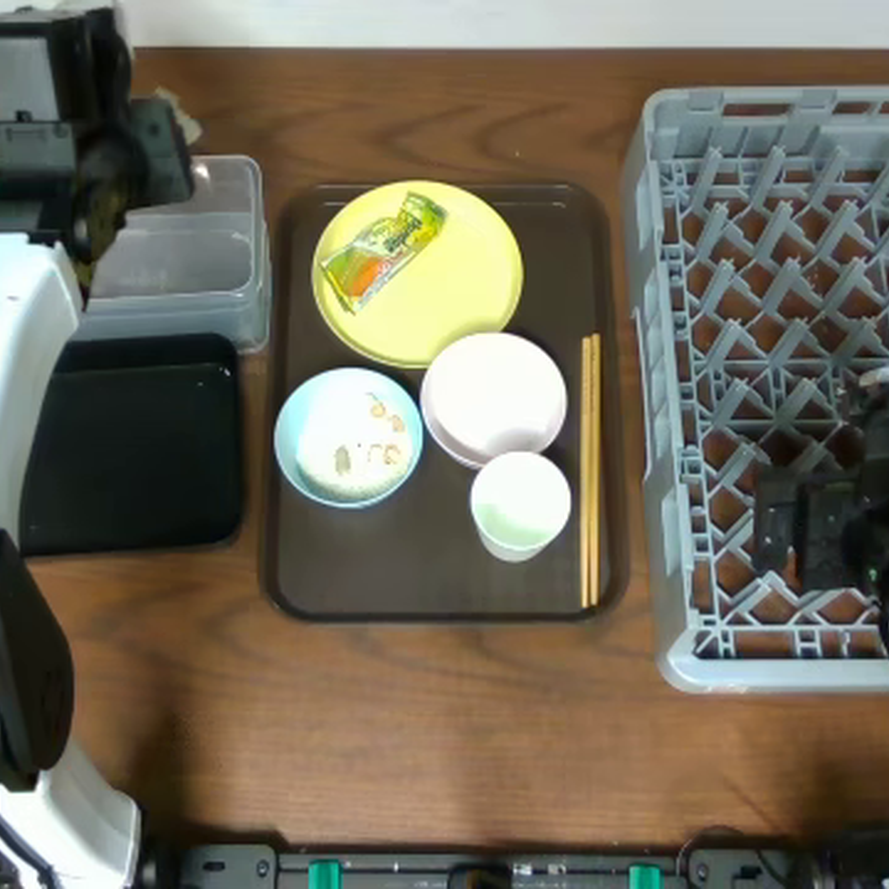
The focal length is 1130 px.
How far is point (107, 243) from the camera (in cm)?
62.6
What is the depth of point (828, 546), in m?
0.657
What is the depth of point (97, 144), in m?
0.679
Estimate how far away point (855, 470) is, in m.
0.662
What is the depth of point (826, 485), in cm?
64.8
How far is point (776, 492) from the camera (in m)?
0.665
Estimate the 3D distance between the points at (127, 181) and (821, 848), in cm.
60.8
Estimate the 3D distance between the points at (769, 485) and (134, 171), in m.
0.433
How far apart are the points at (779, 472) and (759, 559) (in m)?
0.059
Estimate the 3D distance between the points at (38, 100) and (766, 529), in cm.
48.0
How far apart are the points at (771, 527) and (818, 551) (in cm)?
3.0
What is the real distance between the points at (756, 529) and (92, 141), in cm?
46.2
